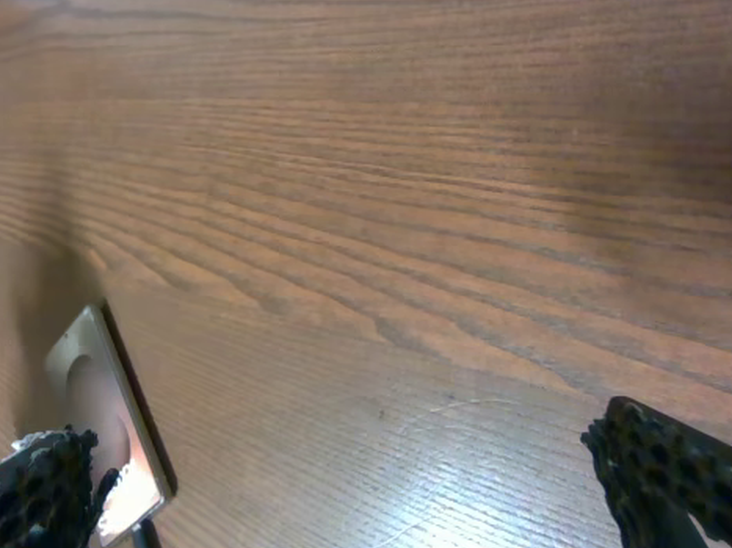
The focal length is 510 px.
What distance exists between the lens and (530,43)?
0.26m

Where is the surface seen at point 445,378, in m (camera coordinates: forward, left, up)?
(0.253, -0.039, -0.051)

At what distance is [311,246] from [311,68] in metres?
0.12

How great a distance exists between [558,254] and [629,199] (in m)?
0.04

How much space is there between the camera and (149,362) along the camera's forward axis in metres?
0.35

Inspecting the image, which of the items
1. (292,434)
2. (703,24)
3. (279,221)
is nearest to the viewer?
(703,24)

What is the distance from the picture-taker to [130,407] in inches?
13.31

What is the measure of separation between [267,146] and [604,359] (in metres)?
0.23

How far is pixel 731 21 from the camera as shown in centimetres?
22.4

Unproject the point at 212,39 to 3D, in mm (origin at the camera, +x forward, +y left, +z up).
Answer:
(369, 115, 175)

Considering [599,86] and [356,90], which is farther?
[356,90]

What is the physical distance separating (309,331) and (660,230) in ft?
0.59

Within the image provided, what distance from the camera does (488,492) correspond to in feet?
0.78

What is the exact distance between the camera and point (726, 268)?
0.21 m

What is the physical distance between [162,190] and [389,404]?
0.23 meters

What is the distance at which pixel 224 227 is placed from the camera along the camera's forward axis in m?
0.34

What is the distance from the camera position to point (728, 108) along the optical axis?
219 mm

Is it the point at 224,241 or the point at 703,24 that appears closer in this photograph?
the point at 703,24

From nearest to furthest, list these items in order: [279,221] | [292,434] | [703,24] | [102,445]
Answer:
[703,24] < [292,434] < [279,221] < [102,445]

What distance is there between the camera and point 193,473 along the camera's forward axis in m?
0.32

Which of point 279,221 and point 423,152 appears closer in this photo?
point 423,152

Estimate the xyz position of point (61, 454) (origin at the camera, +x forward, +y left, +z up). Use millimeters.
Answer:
(85, 54, -32)

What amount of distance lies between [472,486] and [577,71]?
0.20m
